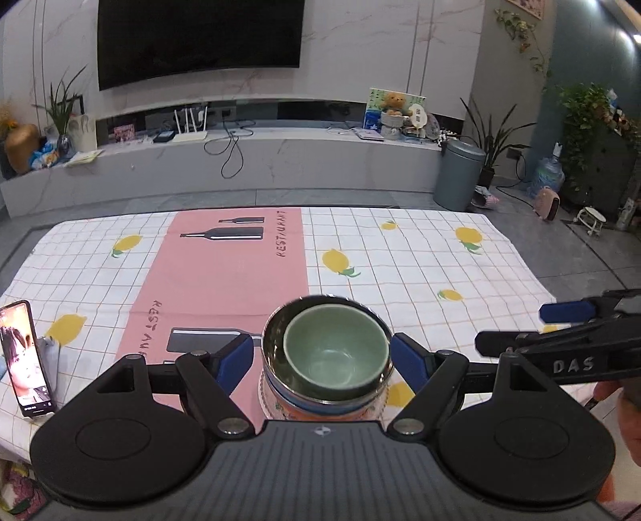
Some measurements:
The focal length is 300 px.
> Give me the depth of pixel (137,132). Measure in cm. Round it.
It's roughly 151 cm from the lens.
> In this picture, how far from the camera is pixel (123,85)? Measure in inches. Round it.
Pixel (123,85) sits about 50 in away.
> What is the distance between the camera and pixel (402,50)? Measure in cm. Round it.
Around 143 cm.
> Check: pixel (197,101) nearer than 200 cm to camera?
Yep
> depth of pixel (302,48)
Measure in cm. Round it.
Roughly 137 cm from the viewpoint.
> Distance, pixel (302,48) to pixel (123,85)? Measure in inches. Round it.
Roughly 44 in in a straight line.
